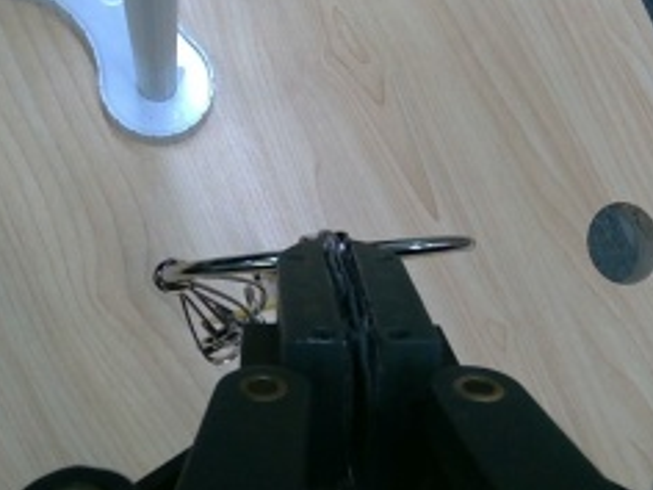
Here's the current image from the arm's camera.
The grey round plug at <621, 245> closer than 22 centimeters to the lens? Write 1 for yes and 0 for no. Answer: 0
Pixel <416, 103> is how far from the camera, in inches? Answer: around 13.6 inches
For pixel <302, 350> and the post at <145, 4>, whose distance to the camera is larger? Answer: the post at <145, 4>
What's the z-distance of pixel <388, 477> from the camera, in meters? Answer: around 0.080 meters
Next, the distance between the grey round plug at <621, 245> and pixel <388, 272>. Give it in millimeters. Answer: around 318 millimeters
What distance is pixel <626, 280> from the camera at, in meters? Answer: around 0.370 meters
